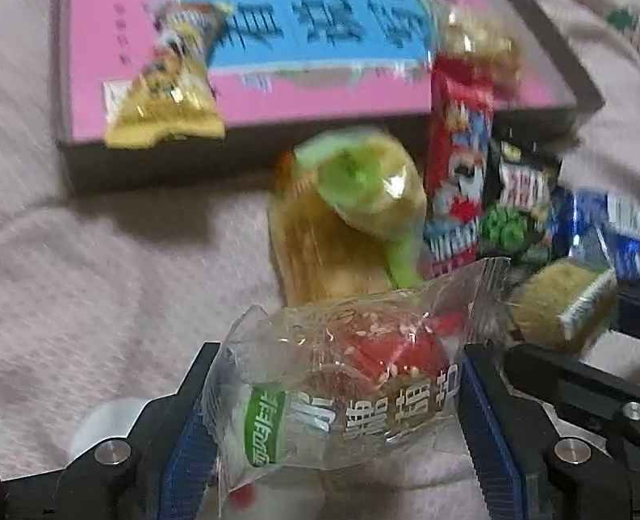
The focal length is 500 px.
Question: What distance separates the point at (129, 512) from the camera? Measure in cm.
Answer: 6.9 cm

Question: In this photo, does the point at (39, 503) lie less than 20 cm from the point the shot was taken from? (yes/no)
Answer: yes

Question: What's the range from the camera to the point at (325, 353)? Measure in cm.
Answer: 10.5 cm

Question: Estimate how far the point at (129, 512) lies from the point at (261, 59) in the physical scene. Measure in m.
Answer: 0.216 m

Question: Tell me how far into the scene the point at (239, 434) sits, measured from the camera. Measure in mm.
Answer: 104 mm

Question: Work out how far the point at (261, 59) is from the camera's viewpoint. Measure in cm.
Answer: 23.3 cm

